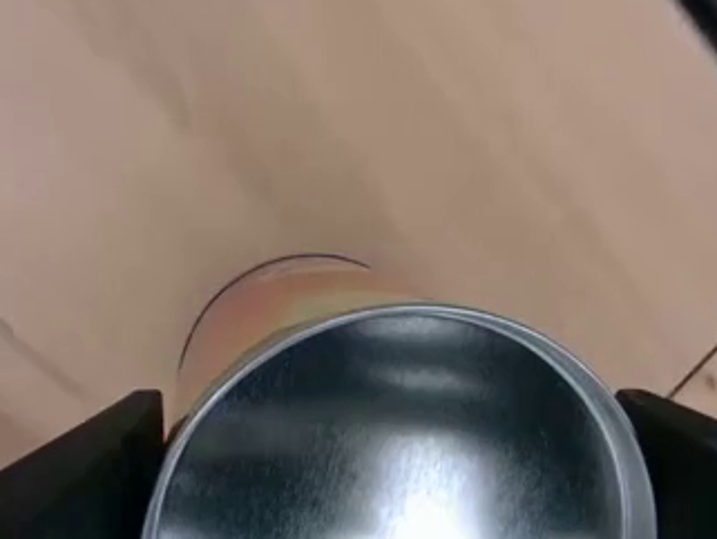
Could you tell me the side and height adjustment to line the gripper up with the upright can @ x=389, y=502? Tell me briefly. 0.3 cm left and 0.1 cm down in the gripper's frame.
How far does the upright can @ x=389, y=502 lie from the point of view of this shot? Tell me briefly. About 9.1 cm.
